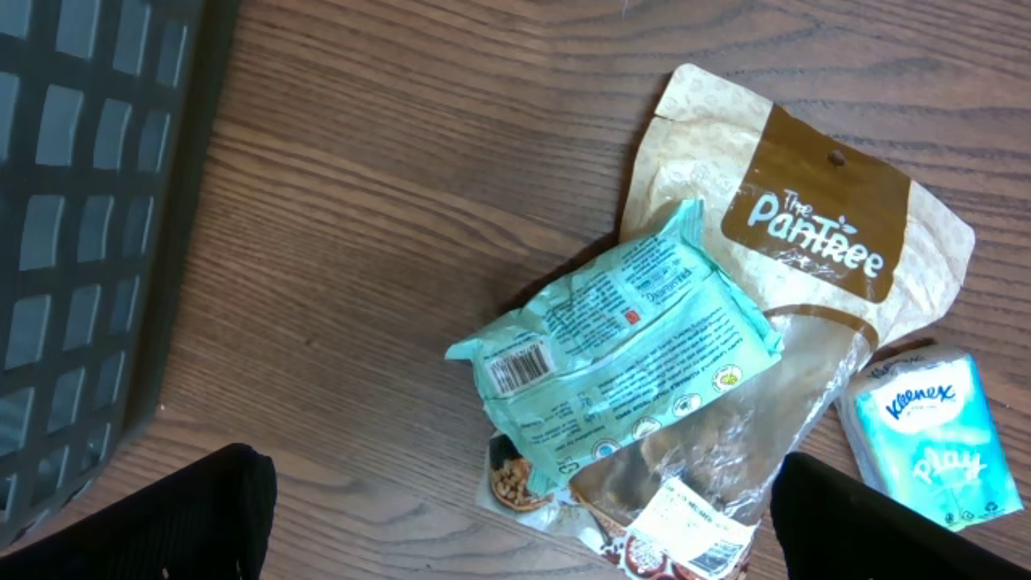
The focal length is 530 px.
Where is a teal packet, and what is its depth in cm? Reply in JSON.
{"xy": [641, 335], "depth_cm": 21.4}
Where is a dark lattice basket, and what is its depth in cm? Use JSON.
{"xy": [113, 63], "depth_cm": 18.4}
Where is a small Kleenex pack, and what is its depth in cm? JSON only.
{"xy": [922, 434], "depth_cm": 22.1}
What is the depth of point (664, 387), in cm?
21.1
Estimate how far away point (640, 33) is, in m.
0.238
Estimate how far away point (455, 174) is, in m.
0.257
